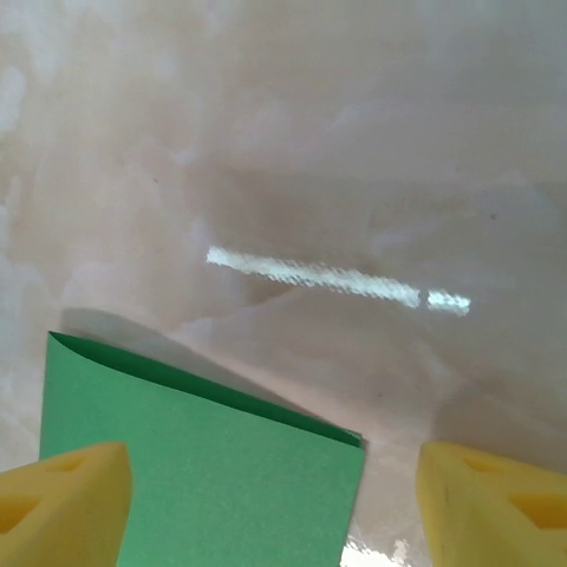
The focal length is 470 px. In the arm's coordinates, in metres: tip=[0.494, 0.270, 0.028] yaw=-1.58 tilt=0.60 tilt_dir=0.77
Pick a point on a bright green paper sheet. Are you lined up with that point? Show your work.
Bright green paper sheet: pixel (246, 481)
Where the gripper would land if lowered vertically: (304, 438)
Gap right in the image ≈ -0.016 m
Gap up in the image ≈ -0.013 m
Image right, in the arm's axes = (cos(yaw), sin(yaw)) = (cos(-1.58), sin(-1.58)) = (-0.009, -1.000)
Image up, in the arm's axes = (-sin(yaw), cos(yaw)) = (1.000, -0.009)
Move = gap right × image right + gap up × image up = -0.016 × (-0.009, -1.000) + (-0.013) × (1.000, -0.009) = (-0.013, 0.016) m
Goal = tip + move = (0.494, 0.270) + (-0.013, 0.016) = (0.481, 0.286) m
Length of the move = √((-0.013)² + 0.016²) = 0.021 m
Lined up (within 0.02 m)? 0.021 ≥ 0.02, so no
